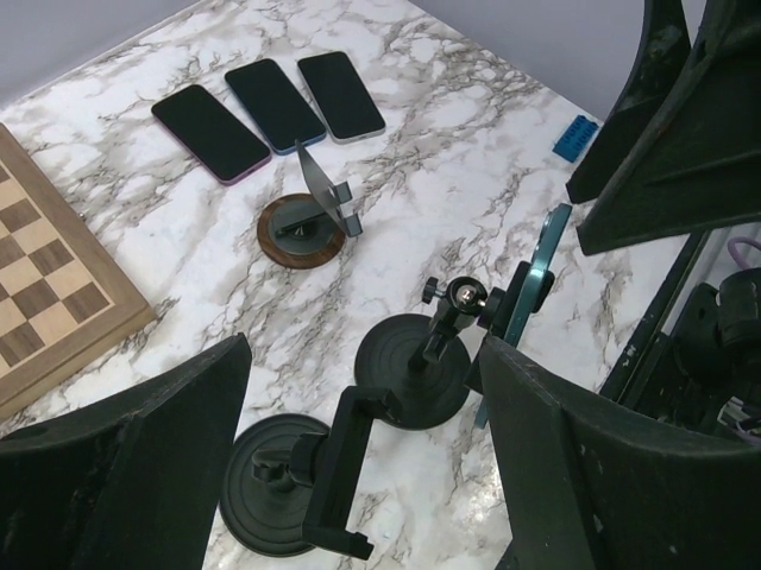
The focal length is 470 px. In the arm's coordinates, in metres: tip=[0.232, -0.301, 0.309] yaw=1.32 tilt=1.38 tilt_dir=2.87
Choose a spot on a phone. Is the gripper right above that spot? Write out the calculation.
Phone: at (533, 277)
Going straight down, the gripper lands at: (351, 411)
Error right in the image ≈ 0.090 m
Error up in the image ≈ 0.065 m
Image right, in the arm's axes = (cos(yaw), sin(yaw)) = (cos(1.32), sin(1.32)) = (0.248, 0.969)
Image up, in the arm's axes = (-sin(yaw), cos(yaw)) = (-0.969, 0.248)
Move = error right * image right + error up * image up = 0.090 * (0.248, 0.969) + 0.065 * (-0.969, 0.248) = (-0.041, 0.103) m
Goal = tip + move = (0.232, -0.301) + (-0.041, 0.103) = (0.191, -0.198) m
Distance to move = sqrt((-0.041)^2 + 0.103^2) = 0.111 m
Lined up (within 0.02 m)? 0.111 >= 0.02, so no
